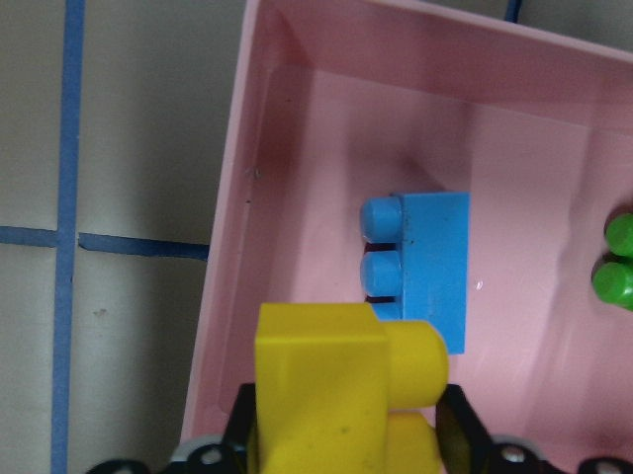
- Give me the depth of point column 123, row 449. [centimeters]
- 30.7 centimeters.
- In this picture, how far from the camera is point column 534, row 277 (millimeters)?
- 312 millimeters.
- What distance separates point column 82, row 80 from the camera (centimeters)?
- 25.1 centimeters.
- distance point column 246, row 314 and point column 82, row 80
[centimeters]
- 16.2 centimeters.
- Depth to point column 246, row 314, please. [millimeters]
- 289 millimeters.
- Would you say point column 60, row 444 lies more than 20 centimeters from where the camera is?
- Yes.
